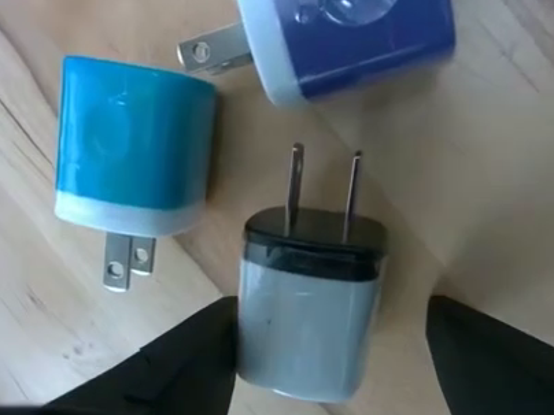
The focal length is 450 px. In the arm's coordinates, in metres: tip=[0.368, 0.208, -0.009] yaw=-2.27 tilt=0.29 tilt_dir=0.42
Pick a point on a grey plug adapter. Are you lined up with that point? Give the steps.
Grey plug adapter: at (310, 303)
Spot straight below the gripper: (338, 311)
Gap right in the picture ≈ 0.000 m
Gap up in the picture ≈ 0.013 m
Picture right, in the arm's axes = (cos(yaw), sin(yaw)) = (cos(-2.27), sin(-2.27)) = (-0.644, -0.765)
Picture up, in the arm's axes = (-sin(yaw), cos(yaw)) = (0.765, -0.644)
Move = gap right × picture right + gap up × picture up = 0.000 × (-0.644, -0.765) + 0.013 × (0.765, -0.644) = (0.010, -0.008) m
New position = tip + move = (0.368, 0.208) + (0.010, -0.008) = (0.378, 0.200) m
Length of the move = √(0.010² + (-0.008)²) = 0.013 m
Lined up (within 0.02 m)? 0.013 < 0.02, so yes
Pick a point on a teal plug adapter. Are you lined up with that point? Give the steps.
Teal plug adapter: at (136, 147)
Spot straight below the gripper: (338, 311)
Gap right in the picture ≈ -0.034 m
Gap up in the picture ≈ 0.041 m
Picture right, in the arm's axes = (cos(yaw), sin(yaw)) = (cos(-2.27), sin(-2.27)) = (-0.644, -0.765)
Picture up, in the arm's axes = (-sin(yaw), cos(yaw)) = (0.765, -0.644)
Move = gap right × picture right + gap up × picture up = -0.034 × (-0.644, -0.765) + 0.041 × (0.765, -0.644) = (0.053, 0.000) m
New position = tip + move = (0.368, 0.208) + (0.053, 0.000) = (0.421, 0.208) m
Length of the move = √(0.053² + 0.000²) = 0.053 m
Lined up (within 0.02 m)? 0.053 ≥ 0.02, so no
